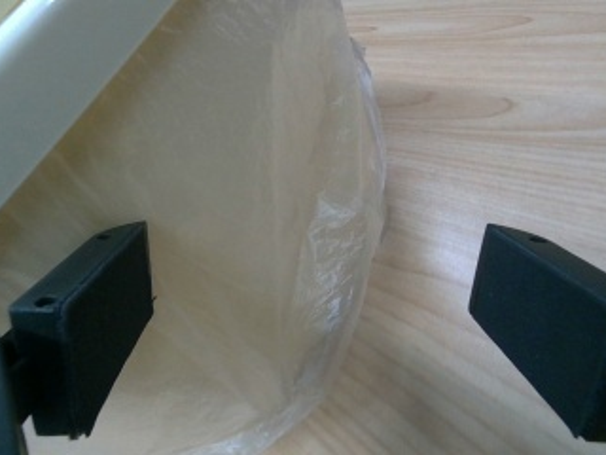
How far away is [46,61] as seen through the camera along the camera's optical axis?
73 mm

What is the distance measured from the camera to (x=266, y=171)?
0.393 ft

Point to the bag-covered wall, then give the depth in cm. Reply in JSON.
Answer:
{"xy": [249, 237], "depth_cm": 12.2}

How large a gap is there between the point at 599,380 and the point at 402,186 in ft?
0.470

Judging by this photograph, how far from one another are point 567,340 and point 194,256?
3.28 inches

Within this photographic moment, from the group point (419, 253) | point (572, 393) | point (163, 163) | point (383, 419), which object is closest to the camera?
point (572, 393)

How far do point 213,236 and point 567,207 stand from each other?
0.137 meters

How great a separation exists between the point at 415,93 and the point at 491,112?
46 millimetres

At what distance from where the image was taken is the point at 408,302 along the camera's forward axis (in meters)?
0.170

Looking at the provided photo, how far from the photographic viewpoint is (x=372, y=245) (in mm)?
186

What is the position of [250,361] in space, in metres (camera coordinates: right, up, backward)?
(-0.018, -0.046, -0.141)

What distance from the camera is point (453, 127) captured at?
0.212 metres

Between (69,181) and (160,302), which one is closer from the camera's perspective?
(69,181)

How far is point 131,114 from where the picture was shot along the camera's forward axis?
0.291ft

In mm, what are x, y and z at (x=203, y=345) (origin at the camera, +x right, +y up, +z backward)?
(-30, -36, -123)

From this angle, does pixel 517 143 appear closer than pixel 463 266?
No

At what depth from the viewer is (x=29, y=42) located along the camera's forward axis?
7.1 centimetres

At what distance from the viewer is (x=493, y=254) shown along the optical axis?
0.095 meters
